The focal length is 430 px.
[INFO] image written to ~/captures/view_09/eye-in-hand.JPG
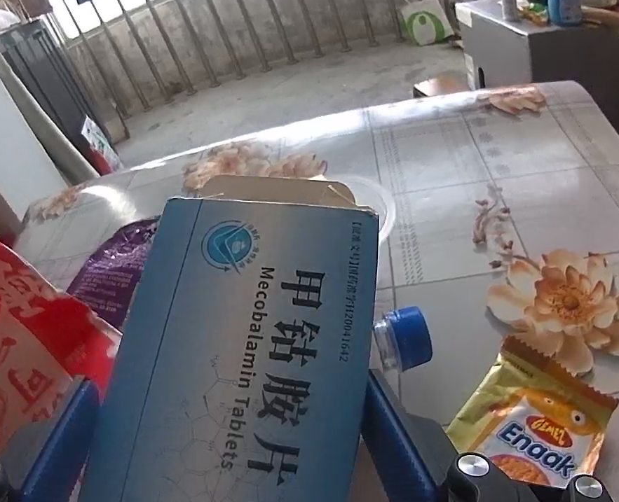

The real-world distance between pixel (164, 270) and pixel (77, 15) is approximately 253.4 cm.
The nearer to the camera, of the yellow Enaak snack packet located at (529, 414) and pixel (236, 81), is the yellow Enaak snack packet located at (529, 414).
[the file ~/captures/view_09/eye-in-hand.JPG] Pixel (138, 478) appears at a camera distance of 9.9 cm.
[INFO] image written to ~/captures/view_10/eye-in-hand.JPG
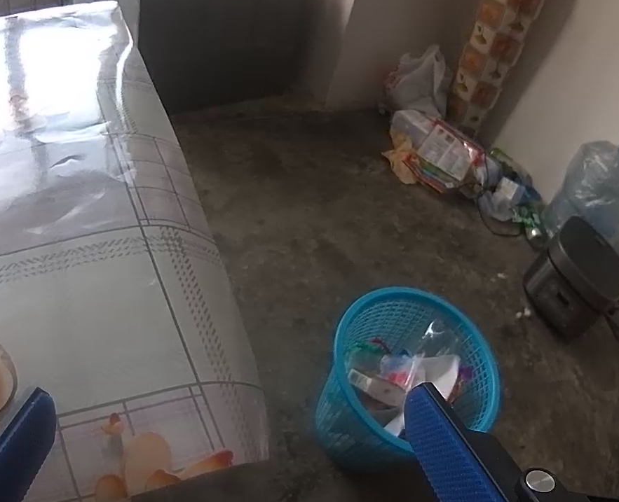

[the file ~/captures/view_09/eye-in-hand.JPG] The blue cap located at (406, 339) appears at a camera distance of 21.1 cm.
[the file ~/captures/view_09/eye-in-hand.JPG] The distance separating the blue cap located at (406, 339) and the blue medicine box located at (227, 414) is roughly 12.4 cm.
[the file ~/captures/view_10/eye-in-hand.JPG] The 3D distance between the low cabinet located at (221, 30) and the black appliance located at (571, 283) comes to 112.1 cm.
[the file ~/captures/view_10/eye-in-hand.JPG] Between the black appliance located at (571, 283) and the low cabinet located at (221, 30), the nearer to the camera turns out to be the black appliance.
